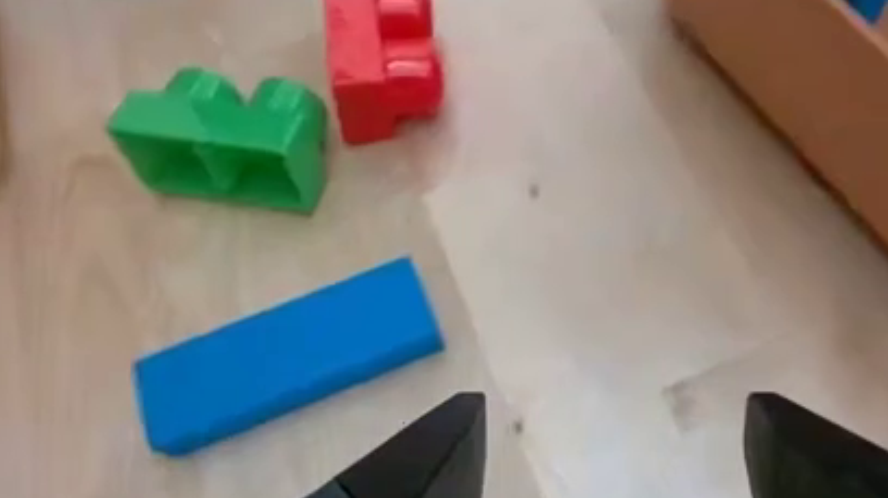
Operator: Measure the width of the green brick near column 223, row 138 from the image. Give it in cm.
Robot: Close to 4.2 centimetres.
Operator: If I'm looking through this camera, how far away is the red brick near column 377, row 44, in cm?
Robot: Looks like 24.0 centimetres.
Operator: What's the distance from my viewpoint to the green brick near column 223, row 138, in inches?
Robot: Roughly 8.8 inches from the viewpoint.
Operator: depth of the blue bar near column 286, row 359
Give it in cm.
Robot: Somewhere near 21.1 centimetres.
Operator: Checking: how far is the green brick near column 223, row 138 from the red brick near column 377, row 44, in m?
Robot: 0.060 metres
